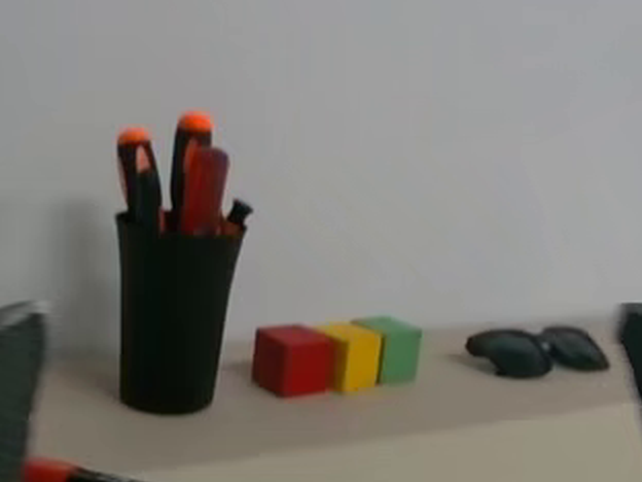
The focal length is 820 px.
**how far away is the spot at pixel (182,264) from the camera in this shot
(Unit: m) Number only.**
0.483

**What is the depth value of the spot at pixel (206,375) in m? Number only.**
0.514

**is the spot at pixel (149,262) nearer to camera compared to the spot at pixel (622,46)
Reply YES or NO.**
YES

